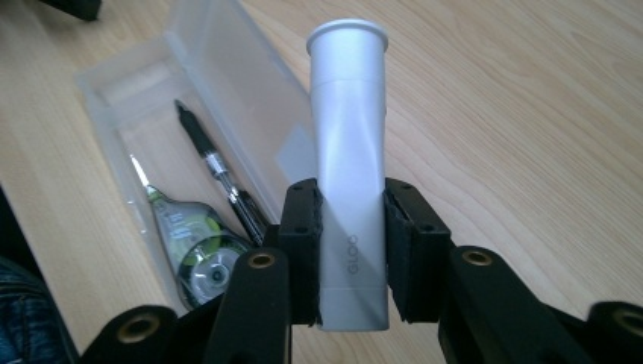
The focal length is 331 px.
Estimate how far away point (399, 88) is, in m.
0.250
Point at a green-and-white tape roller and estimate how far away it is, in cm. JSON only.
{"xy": [190, 243], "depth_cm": 19.2}
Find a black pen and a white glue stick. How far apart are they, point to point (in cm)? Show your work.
Black pen: pixel (216, 173), depth ≈ 21.8 cm
White glue stick: pixel (349, 182), depth ≈ 9.1 cm
Gap across the image ≈ 7.8 cm
Depth gap = 21.8 - 9.1 = 12.7 cm
Straight-line distance = √(gap across the image² + depth gap²) = √(7.8² + 12.7²) = 14.9 cm
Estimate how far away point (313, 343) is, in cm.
18.9
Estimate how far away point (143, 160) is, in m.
0.233
